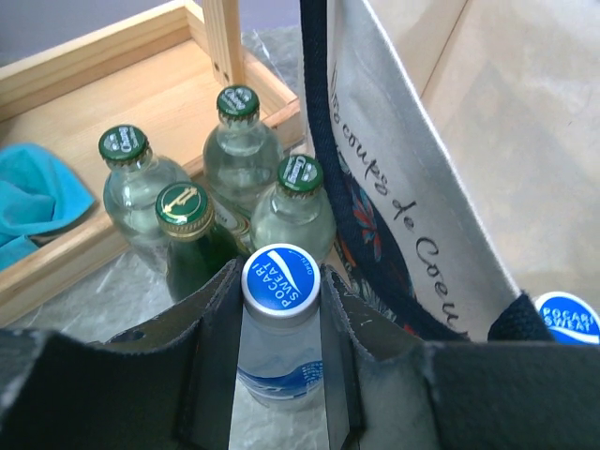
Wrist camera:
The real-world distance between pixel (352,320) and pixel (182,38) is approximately 50.7 centimeters.
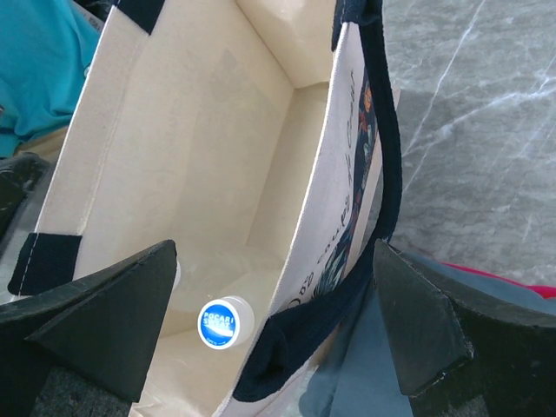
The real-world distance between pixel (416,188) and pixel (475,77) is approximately 14.2 centimeters.
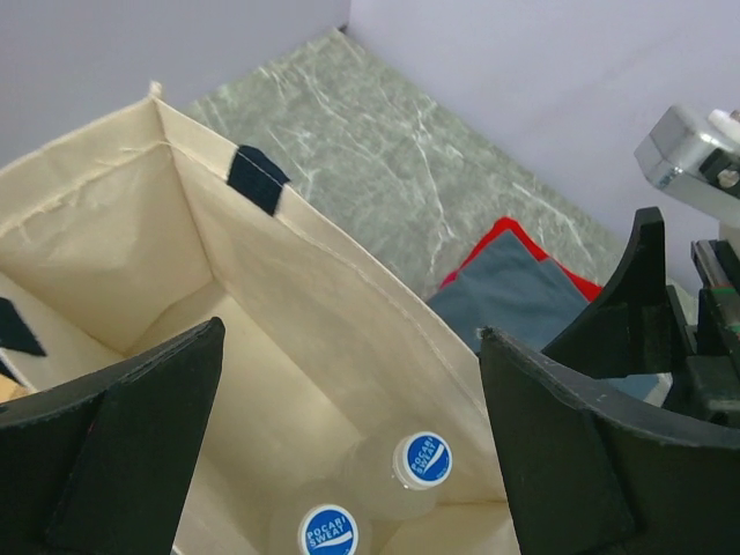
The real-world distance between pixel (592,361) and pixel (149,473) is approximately 24.6 centimeters.
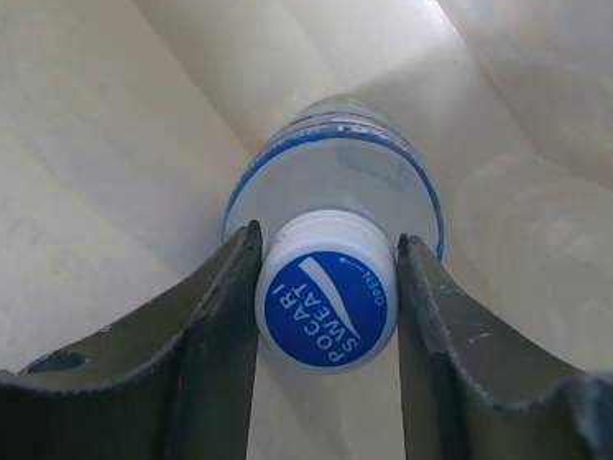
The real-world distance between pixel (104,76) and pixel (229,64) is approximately 8.6 centimeters.
